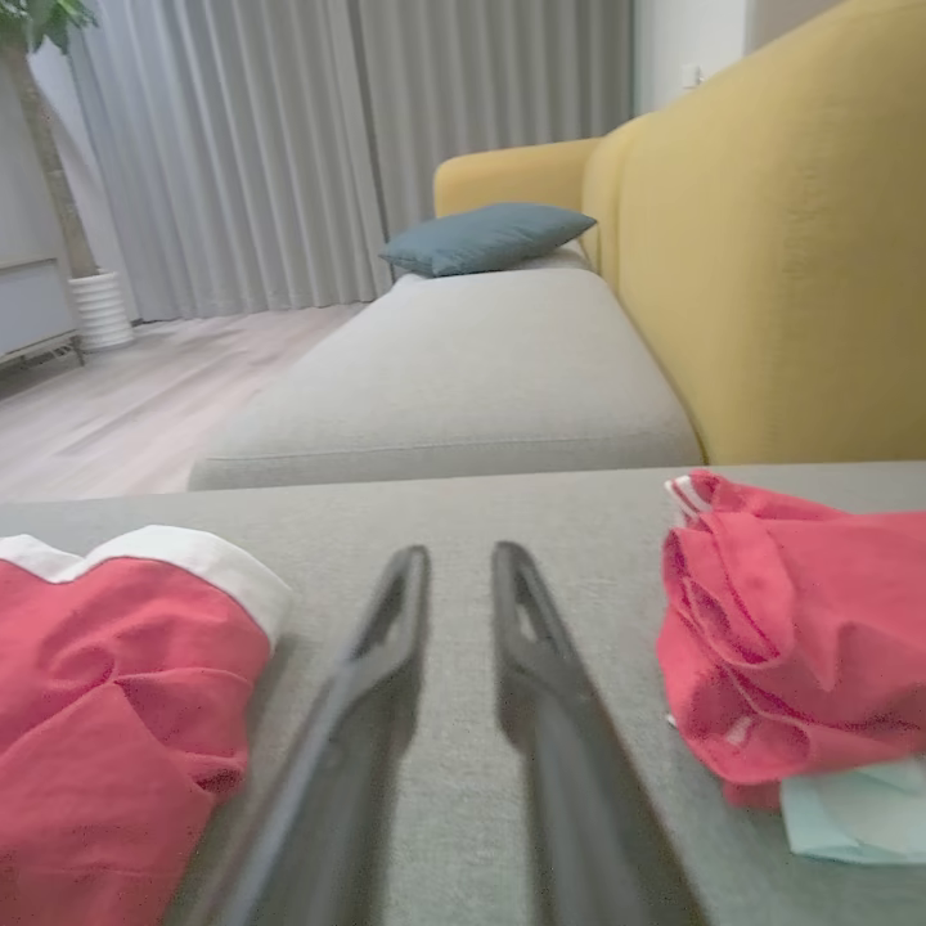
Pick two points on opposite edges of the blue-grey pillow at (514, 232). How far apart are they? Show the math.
Real size ≈ 54.9 cm
Opposite edges: (392, 264), (583, 215)
Size in pixels = √((583 − 392)² + (264 − 215)²) = 197 px
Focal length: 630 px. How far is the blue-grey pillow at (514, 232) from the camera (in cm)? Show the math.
Depth = focal length × real size ÷ size in pixels = 630 × 54.9 ÷ 197 = 175.6 cm
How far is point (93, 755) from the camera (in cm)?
19.0
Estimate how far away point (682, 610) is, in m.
0.232
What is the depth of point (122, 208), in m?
3.738
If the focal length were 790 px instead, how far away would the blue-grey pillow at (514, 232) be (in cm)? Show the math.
Depth = focal length × real size ÷ size in pixels = 790 × 54.9 ÷ 197 = 220.2 cm
